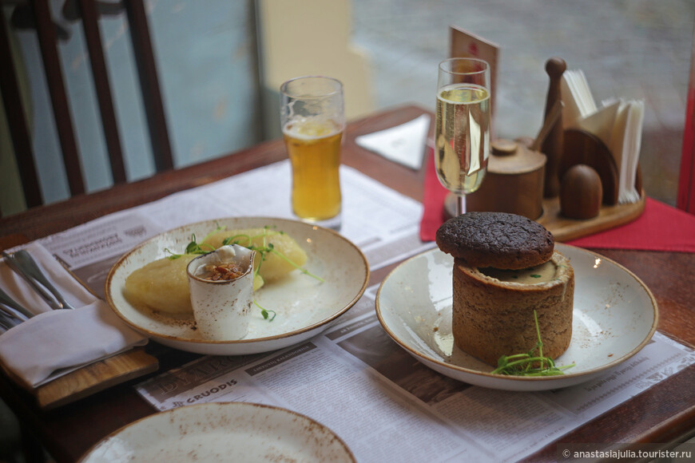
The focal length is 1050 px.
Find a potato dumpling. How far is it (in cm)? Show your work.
Location: (165, 286)
Opposite edges: (125, 287), (261, 279)
Size in the image = √((261 − 125)² + (287 − 279)²) = 136 px
True size ≈ 13.4 cm
Distance from the camera = focal length × true size ÷ size in the image = 1050 × 13.4 ÷ 136 = 103.5 cm
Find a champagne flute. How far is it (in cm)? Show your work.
Location: (462, 127)
Opposite edges: (460, 213), (465, 58)
Size in the image = √((465 − 460)² + (213 − 58)²) = 155 px
True size ≈ 16.2 cm
Distance from the camera = focal length × true size ÷ size in the image = 1050 × 16.2 ÷ 155 = 109.7 cm
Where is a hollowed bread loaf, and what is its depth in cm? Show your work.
Location: (507, 286)
Opposite edges: (474, 212), (546, 356)
Size in the image = √((546 − 474)² + (356 − 212)²) = 161 px
True size ≈ 14.6 cm
Distance from the camera = focal length × true size ÷ size in the image = 1050 × 14.6 ÷ 161 = 95.2 cm
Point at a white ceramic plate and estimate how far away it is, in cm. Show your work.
Location: (594, 320)
Opposite edges: (379, 315), (654, 322)
Size in the image = √((654 − 379)² + (322 − 315)²) = 275 px
True size ≈ 26.6 cm
Distance from the camera = focal length × true size ÷ size in the image = 1050 × 26.6 ÷ 275 = 101.6 cm
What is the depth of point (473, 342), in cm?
96.8
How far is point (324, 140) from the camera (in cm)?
121.2
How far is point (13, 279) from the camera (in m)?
1.075
